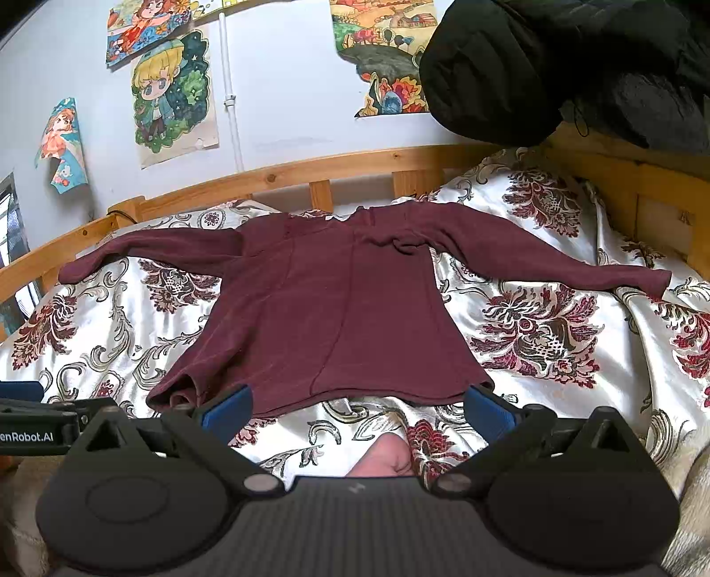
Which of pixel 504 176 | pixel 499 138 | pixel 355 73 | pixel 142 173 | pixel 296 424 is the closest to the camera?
pixel 296 424

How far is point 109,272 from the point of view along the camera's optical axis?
1.557 feet

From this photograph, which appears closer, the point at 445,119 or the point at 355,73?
the point at 445,119

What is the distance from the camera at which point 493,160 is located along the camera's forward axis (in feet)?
1.89

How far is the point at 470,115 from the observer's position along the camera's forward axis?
17.28 inches

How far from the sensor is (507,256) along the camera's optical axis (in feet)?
1.41

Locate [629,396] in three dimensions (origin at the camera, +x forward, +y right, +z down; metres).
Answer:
(0.212, 0.241, 0.078)

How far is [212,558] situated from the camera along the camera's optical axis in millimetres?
35

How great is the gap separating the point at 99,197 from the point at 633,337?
4.074ft

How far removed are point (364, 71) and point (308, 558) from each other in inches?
33.58

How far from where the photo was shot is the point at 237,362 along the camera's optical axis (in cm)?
36.0

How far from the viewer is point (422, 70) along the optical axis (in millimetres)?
457

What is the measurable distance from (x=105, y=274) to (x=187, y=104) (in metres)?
0.50

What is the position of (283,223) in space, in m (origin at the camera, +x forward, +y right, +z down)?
(0.690, -0.164, -0.187)

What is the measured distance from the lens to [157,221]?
2.009 feet

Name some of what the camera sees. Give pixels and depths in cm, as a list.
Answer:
- black padded jacket [554, 66]: 31.7 cm

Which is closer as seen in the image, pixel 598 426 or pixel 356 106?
pixel 598 426

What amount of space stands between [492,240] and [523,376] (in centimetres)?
24.0
